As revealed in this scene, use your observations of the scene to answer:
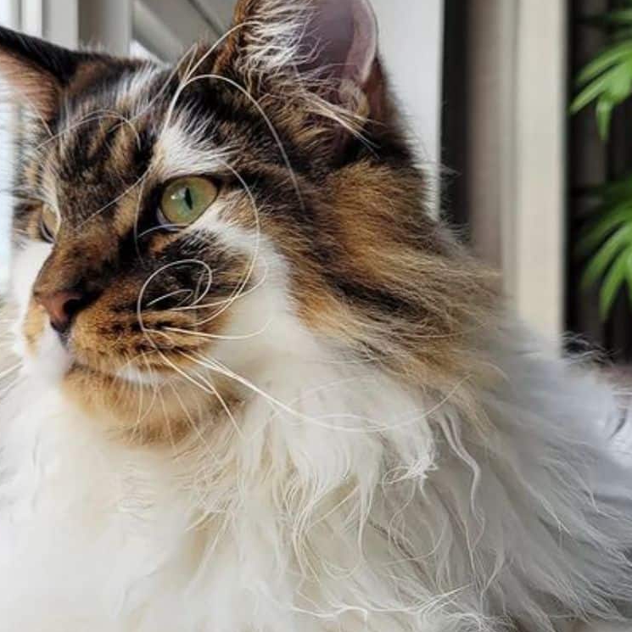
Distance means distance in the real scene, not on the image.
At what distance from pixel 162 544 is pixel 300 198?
0.89ft

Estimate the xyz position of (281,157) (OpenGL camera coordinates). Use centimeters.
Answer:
(-3, 12, -82)

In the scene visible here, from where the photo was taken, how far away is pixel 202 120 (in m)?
0.83

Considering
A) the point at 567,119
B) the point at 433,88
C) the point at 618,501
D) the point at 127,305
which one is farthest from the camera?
the point at 567,119

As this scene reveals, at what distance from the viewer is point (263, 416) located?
30.4 inches

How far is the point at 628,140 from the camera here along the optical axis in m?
2.93

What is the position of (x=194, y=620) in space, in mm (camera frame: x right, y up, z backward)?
(-86, -216, -758)

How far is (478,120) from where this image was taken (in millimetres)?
2404

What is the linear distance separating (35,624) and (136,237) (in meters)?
0.30

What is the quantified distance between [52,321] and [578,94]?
2143 mm

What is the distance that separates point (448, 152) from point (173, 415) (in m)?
1.74

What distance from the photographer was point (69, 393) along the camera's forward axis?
0.79 meters

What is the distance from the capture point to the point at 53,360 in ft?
2.59

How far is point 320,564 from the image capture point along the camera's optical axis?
0.76 metres

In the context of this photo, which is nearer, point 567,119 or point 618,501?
point 618,501

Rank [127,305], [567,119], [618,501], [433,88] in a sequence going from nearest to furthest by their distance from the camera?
[127,305], [618,501], [433,88], [567,119]

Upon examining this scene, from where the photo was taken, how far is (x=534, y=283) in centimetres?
221

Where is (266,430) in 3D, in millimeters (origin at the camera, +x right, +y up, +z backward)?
(-35, -83, -774)

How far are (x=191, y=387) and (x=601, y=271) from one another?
1813 millimetres

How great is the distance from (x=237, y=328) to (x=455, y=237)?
249 millimetres

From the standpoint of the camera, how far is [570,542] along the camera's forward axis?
0.84m

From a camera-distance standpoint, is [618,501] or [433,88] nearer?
[618,501]
